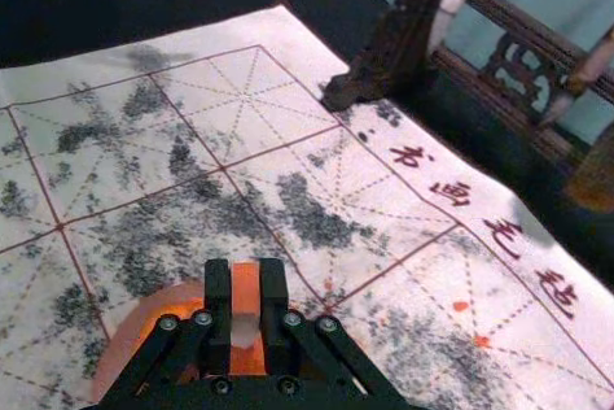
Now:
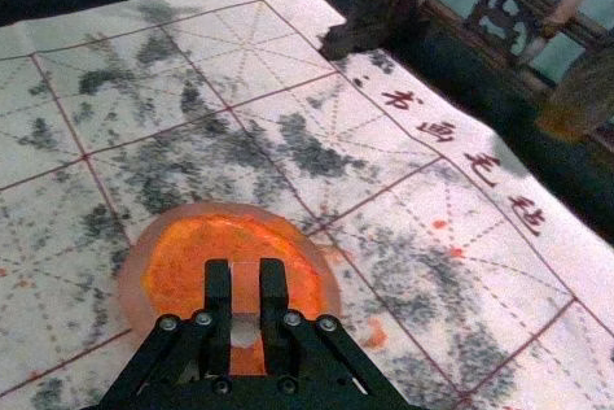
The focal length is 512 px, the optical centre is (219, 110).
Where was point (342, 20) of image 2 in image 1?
[345, 68]
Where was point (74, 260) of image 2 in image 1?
[40, 354]
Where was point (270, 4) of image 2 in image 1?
[267, 50]
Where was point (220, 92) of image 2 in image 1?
[213, 150]
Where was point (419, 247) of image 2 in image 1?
[437, 334]
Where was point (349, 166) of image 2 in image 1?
[355, 235]
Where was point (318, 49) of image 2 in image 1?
[319, 100]
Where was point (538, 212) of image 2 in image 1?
[569, 288]
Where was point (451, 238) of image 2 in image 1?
[474, 323]
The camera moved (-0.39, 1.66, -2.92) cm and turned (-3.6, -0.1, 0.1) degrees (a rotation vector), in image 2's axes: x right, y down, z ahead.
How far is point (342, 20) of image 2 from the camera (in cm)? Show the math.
Match in image 1: (345, 68)
Lens distortion: small
Corrected for the turn = (345, 68) rotated by (3.6, 0.1, -0.1) degrees = (347, 35)
Shift in y = 35 - 20 = 15 px
Pixels from centre = 35 - 110 = -75 px
Depth = (focal length × move down - pixels from centre × move ahead) / shift = (512 × 1.66 - (-75) × (-2.92)) / 15 = (849.92 - 219) / 15 = 630.92 / 15 = 42.1 cm
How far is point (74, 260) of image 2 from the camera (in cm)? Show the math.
Match in image 1: (40, 354)
Lens distortion: small
Corrected for the turn = (40, 354) rotated by (3.6, 0.1, -0.1) degrees = (46, 316)
Shift in y = 316 - 260 = 56 px
Pixels from centre = 316 - 110 = 206 px
Depth = (focal length × move down - pixels from centre × move ahead) / shift = (512 × 1.66 - 206 × (-2.92)) / 56 = (849.92 - (-601.52)) / 56 = 1451.44 / 56 = 25.9 cm
